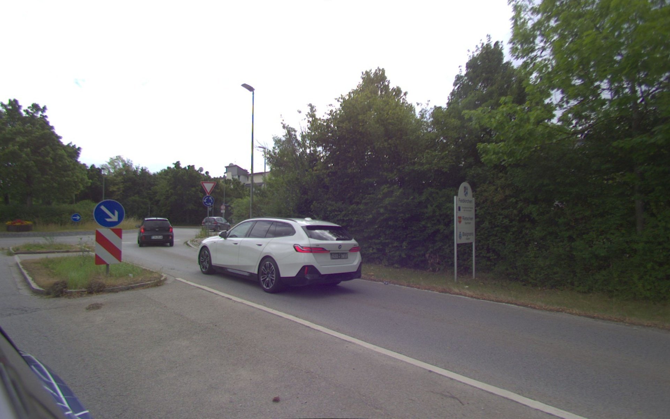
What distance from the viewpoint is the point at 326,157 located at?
1384 cm

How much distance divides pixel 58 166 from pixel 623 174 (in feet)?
114

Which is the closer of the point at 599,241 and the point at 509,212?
the point at 599,241

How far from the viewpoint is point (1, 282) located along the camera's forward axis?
284 inches

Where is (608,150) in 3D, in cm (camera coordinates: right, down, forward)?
(604, -121, 756)

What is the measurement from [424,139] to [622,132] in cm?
472

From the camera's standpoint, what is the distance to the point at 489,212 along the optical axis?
9.89 meters

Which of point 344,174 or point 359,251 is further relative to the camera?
point 344,174

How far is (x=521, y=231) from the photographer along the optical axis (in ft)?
31.1

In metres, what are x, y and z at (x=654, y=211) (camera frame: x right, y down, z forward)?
(6.63, 0.06, 7.12)

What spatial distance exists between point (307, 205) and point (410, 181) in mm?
4109

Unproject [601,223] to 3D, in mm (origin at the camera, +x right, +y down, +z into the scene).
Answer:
(6086, 340, 7815)

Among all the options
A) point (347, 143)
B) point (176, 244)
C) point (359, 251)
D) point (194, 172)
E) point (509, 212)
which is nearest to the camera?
point (359, 251)

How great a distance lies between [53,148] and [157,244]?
61.6ft

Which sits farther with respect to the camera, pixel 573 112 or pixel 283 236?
pixel 573 112

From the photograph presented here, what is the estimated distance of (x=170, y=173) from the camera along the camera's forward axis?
5330 centimetres

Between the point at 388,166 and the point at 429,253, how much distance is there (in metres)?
3.05

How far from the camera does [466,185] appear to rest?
11.1m

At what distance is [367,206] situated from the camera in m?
11.6

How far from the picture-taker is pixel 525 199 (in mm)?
9278

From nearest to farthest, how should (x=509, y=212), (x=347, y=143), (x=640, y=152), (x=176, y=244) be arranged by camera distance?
(x=640, y=152) → (x=509, y=212) → (x=347, y=143) → (x=176, y=244)

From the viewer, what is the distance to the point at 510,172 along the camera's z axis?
1008 centimetres

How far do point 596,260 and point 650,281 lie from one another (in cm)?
101
